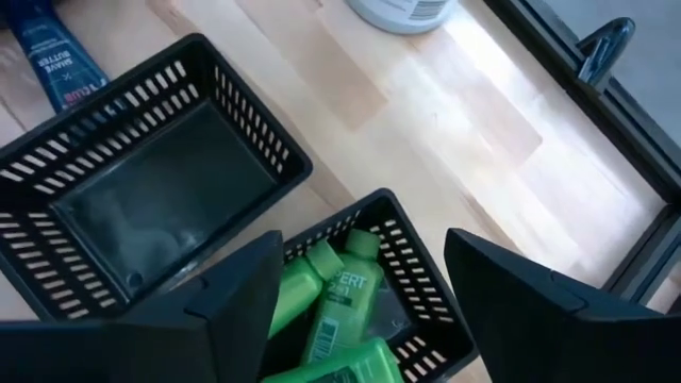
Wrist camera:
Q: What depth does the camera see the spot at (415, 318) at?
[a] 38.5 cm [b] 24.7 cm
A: [b] 24.7 cm
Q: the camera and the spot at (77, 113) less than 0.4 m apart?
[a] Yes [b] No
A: [a] Yes
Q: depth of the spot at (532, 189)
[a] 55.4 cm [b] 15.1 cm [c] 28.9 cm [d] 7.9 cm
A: [c] 28.9 cm
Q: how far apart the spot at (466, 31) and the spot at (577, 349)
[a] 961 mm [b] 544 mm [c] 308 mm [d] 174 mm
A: [c] 308 mm
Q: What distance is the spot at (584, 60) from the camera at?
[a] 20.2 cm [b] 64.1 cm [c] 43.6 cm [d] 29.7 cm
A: [d] 29.7 cm
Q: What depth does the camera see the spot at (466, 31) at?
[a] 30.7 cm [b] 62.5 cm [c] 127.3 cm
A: [a] 30.7 cm
